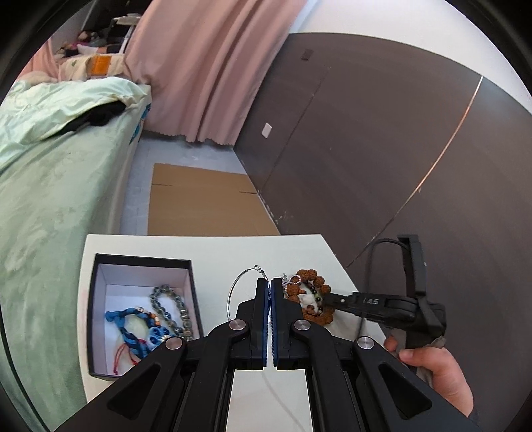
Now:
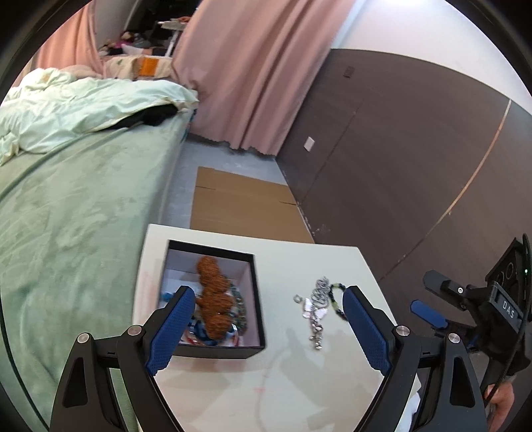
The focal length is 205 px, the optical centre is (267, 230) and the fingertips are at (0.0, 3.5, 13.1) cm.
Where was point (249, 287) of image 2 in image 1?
[190, 296]
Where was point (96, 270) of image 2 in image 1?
[39, 293]
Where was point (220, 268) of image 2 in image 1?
[158, 278]
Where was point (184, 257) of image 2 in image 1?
[117, 271]
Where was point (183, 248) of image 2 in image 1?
[113, 261]
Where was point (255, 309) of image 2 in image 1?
[197, 321]
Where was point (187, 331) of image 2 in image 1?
[130, 353]
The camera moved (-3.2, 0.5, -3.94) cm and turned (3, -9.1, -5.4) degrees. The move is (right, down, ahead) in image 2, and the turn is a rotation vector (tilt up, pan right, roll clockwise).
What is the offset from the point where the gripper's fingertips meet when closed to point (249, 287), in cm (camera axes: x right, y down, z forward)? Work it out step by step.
In image 1: (190, 296)
Lens distortion: too large to triangulate
Depth: about 22.4 cm
Right of the camera: about -2.0 cm
Down from the camera: about 6.4 cm
From the fingertips = (right, down, depth) - fingertips = (-2.0, 6.4, 22.4) - (0.0, 3.5, 13.1) = (-2.0, 2.9, 9.3) cm
Between the fingers? no
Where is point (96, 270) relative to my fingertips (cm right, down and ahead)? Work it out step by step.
In image 1: (39, 293)
Lens distortion: too large to triangulate
Depth: about 18.7 cm
Right of the camera: about -21.6 cm
Down from the camera: about 4.9 cm
From the fingertips = (right, down, depth) - fingertips = (-21.6, 4.9, 18.7) - (0.0, 3.5, 13.1) = (-21.6, 1.4, 5.6) cm
Between the fingers? no
